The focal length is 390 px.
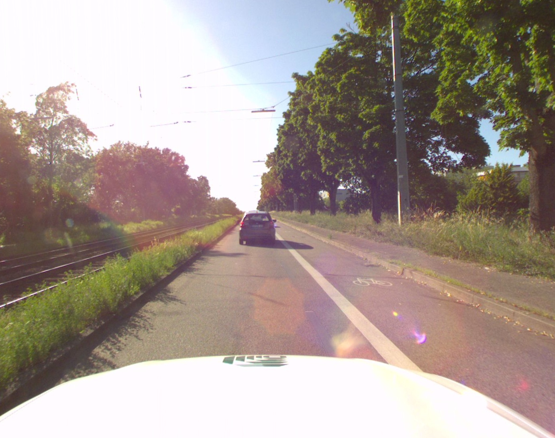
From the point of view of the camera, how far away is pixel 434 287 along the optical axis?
25.9 feet

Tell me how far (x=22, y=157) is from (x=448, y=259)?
92.1 feet

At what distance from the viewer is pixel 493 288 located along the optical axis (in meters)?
6.91

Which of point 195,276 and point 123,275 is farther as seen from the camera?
point 195,276

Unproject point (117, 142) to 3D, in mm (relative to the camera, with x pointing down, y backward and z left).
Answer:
(-13911, -69556, 29690)

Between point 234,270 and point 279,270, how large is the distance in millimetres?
1146

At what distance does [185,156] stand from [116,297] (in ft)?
232

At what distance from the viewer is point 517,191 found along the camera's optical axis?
150 ft

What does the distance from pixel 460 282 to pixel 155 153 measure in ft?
206

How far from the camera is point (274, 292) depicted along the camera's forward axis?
716 cm

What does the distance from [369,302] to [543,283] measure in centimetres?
315

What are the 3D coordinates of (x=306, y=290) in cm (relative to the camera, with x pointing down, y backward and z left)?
(132, -739, -51)

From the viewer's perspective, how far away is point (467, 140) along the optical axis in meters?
19.0

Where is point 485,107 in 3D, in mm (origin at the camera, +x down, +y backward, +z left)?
(-2967, -10830, -5522)

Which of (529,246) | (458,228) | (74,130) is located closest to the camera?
(529,246)

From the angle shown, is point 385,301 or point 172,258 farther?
point 172,258

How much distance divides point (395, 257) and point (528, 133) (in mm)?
4323

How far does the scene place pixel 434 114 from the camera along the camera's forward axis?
40.8 ft

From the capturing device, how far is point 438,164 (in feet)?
66.7

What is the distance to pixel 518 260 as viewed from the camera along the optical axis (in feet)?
28.2

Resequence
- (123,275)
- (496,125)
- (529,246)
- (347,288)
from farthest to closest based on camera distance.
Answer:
(496,125) > (529,246) > (347,288) > (123,275)

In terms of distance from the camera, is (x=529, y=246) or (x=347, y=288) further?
(x=529, y=246)

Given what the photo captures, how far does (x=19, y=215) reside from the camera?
4000cm
